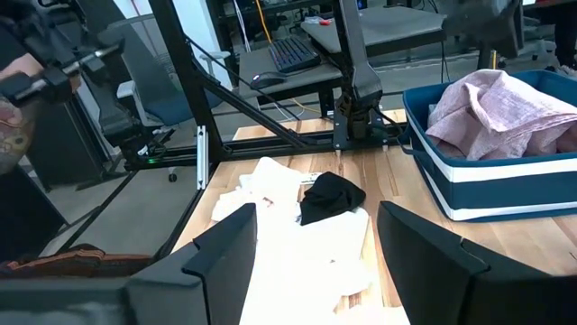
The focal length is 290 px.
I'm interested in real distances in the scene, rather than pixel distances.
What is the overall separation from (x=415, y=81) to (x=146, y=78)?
2.51 meters

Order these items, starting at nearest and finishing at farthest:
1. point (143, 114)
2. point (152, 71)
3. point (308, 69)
point (308, 69), point (143, 114), point (152, 71)

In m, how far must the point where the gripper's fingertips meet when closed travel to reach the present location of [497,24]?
0.35

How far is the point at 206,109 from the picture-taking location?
2.305 feet

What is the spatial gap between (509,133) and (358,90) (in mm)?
288

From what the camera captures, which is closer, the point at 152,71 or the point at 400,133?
the point at 400,133

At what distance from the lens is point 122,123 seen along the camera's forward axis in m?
0.72

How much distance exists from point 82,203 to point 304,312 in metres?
2.74

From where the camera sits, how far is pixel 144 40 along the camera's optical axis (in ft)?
8.30

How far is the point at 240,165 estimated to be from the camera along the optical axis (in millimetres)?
747

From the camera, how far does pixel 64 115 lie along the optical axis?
2393mm

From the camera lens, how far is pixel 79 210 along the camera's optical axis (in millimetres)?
2357

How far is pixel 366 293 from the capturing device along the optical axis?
40.1cm

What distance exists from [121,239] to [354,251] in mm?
2024

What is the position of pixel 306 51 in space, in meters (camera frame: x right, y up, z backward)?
(0.048, 0.463, -1.206)

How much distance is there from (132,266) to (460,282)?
0.59 m

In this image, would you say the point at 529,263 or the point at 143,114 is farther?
the point at 143,114

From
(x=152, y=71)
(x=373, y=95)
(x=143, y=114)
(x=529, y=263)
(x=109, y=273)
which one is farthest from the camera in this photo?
(x=152, y=71)

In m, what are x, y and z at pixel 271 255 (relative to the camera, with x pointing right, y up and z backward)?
(-0.036, -0.148, -0.470)

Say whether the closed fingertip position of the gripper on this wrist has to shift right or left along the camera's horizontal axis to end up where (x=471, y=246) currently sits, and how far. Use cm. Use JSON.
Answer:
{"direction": "right", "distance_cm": 3.2}

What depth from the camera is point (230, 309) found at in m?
0.07

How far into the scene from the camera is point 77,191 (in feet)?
8.58

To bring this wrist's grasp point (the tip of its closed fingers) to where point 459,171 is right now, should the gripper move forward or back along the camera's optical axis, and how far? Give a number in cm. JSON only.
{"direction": "forward", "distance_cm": 28.7}

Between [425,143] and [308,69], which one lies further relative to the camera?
[308,69]

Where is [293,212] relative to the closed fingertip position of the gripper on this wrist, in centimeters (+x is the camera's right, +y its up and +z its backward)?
(-1.2, -7.1, -42.6)

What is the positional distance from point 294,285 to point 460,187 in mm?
279

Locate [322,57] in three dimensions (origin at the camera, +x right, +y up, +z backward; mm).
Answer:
(110, 419, -1146)
